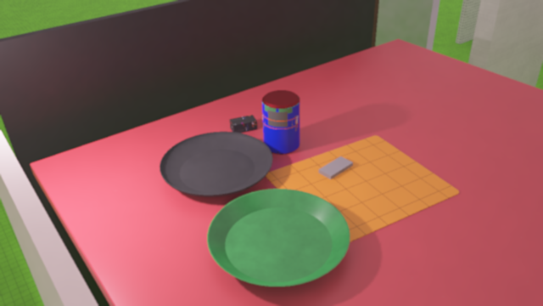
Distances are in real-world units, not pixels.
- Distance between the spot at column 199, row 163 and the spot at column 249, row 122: 158 millimeters
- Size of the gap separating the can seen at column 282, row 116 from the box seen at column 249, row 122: 47 millimeters
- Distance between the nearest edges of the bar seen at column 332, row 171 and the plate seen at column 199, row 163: 88 millimeters
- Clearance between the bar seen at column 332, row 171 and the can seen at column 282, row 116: 83 millimeters
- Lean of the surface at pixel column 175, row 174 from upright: 71 degrees
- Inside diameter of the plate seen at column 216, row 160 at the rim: 209 millimeters
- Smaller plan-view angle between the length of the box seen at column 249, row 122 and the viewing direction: 71 degrees
